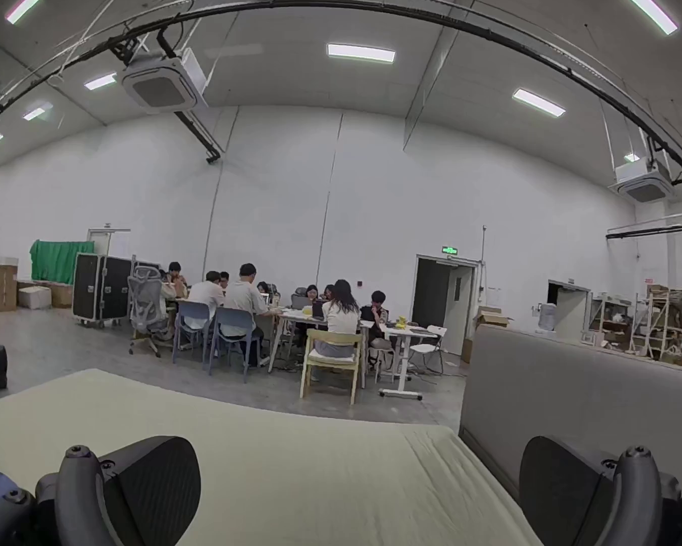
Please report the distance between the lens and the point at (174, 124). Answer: approx. 6223 mm
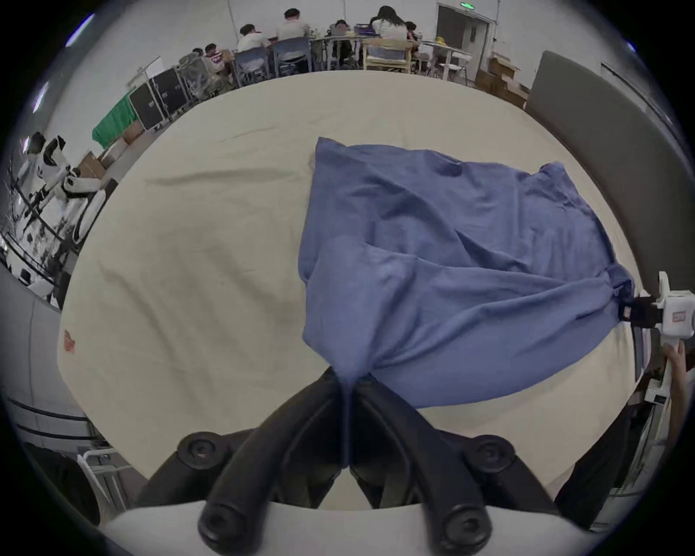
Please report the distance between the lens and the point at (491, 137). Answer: approx. 355 mm
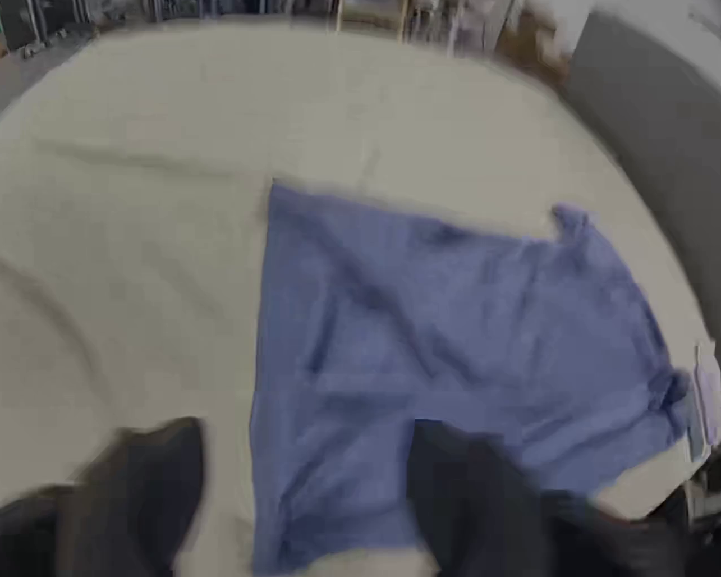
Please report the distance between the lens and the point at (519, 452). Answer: approx. 278 mm
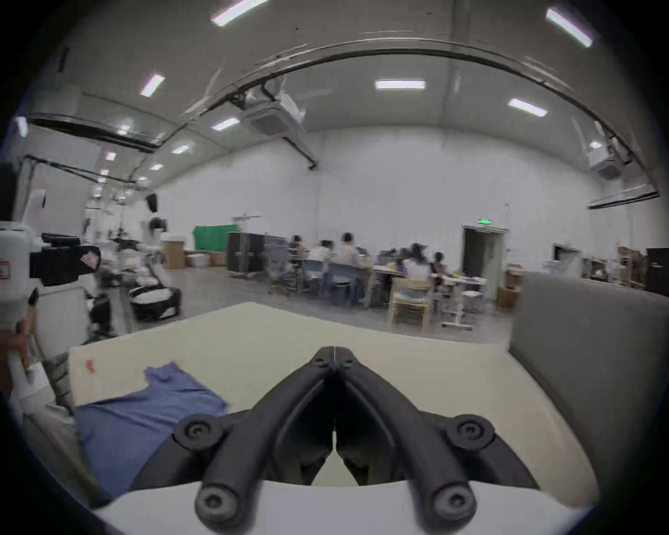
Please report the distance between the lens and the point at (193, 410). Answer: approx. 390 mm
